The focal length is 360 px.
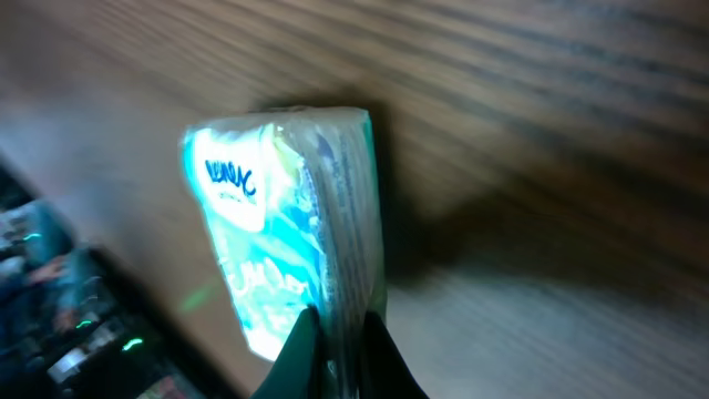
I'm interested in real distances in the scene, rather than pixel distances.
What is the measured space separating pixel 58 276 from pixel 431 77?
1.569ft

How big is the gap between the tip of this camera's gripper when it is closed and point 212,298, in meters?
0.138

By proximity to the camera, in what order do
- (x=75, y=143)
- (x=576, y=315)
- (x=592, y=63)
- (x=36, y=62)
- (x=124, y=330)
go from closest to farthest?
1. (x=592, y=63)
2. (x=576, y=315)
3. (x=36, y=62)
4. (x=75, y=143)
5. (x=124, y=330)

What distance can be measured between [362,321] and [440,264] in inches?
0.92

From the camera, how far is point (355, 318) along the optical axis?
0.082 metres

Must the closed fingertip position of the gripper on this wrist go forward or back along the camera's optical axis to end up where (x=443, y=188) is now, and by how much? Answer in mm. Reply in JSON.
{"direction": "back", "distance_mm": 17}

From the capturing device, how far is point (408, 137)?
7.6cm

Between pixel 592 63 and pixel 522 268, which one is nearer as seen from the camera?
pixel 592 63

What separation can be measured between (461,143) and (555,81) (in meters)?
0.019

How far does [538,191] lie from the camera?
66mm

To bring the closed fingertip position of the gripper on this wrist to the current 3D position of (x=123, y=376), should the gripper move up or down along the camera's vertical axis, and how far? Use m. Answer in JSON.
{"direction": "down", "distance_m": 0.129}

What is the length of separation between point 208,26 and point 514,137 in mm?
82

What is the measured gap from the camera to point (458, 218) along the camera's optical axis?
0.260ft

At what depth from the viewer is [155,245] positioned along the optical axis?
22.4cm

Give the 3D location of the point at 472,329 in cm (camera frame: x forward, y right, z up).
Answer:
(9.0, 3.1, -3.3)

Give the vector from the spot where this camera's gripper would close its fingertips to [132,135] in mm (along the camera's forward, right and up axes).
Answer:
(69, -100, 63)

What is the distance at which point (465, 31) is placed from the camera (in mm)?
59

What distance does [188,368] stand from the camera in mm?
317

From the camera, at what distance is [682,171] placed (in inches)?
2.06

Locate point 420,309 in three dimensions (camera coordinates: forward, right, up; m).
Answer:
(0.099, 0.019, -0.031)

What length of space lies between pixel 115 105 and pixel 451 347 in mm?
166

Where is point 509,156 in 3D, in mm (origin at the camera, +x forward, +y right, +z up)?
(65, 29, 8)

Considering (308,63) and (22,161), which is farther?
(22,161)

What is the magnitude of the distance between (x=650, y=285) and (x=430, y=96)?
51mm

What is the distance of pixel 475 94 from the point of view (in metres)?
0.063

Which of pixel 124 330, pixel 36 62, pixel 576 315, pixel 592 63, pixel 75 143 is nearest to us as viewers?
pixel 592 63
